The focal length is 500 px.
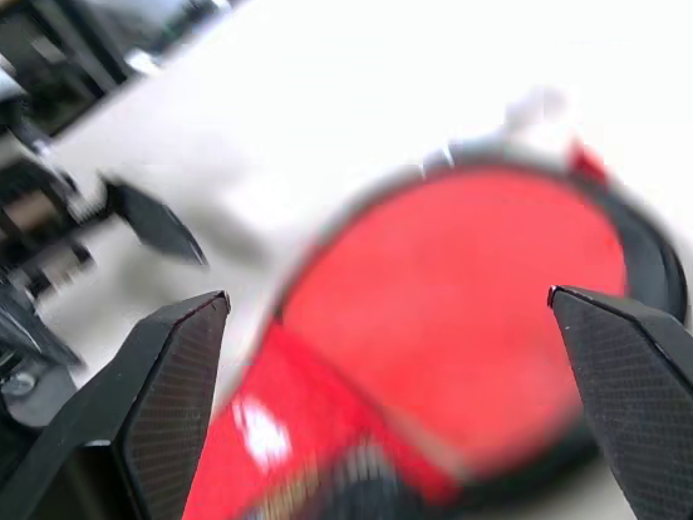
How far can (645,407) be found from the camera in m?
0.073

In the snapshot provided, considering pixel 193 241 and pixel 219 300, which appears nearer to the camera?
pixel 219 300

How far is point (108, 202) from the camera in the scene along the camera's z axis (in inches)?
10.04

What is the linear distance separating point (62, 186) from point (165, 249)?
5.5 centimetres

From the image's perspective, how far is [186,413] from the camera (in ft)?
0.252

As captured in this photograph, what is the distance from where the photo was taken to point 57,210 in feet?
0.756

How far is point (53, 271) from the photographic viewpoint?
24.6 centimetres

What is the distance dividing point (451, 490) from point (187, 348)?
5.01 inches

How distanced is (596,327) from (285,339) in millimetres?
164

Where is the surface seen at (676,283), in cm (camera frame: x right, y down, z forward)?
(12.1, 0.9, 18.2)

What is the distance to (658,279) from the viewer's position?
185 mm

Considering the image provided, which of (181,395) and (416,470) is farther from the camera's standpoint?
(416,470)

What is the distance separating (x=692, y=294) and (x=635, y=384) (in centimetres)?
14.6

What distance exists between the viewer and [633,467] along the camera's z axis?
77 millimetres

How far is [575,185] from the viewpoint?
0.228m

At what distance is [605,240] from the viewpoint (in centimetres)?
20.4

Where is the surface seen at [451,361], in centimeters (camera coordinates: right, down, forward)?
(4.2, 4.1, 20.2)

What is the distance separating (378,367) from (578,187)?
0.400 feet

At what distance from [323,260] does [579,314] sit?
0.579 feet

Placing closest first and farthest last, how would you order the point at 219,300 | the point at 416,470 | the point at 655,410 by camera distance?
the point at 655,410 → the point at 219,300 → the point at 416,470

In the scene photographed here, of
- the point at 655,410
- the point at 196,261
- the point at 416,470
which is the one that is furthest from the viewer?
the point at 196,261

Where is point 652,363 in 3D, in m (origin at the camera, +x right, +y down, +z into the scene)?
(0.044, 0.015, 0.072)

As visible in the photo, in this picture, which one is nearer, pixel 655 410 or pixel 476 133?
pixel 655 410
